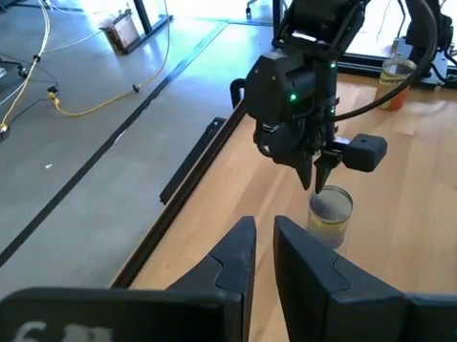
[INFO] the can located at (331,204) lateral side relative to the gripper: right
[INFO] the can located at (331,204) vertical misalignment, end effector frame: down: 14 cm
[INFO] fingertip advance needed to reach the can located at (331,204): 32 cm
